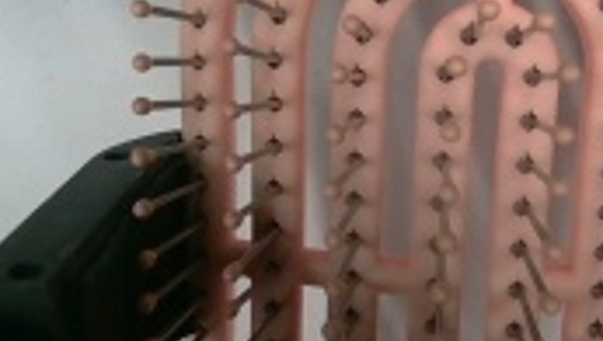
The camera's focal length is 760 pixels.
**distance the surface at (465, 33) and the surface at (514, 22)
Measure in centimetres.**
Around 0.5 cm, point to point.

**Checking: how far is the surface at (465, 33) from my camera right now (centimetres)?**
Around 7.2 cm.

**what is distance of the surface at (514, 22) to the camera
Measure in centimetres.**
7.2 cm or so.

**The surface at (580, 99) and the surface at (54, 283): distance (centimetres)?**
~5.2 cm

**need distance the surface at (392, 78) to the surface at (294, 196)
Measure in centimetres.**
About 1.7 cm, straight-line.

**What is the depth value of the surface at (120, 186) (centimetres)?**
Roughly 7.8 cm from the viewpoint.

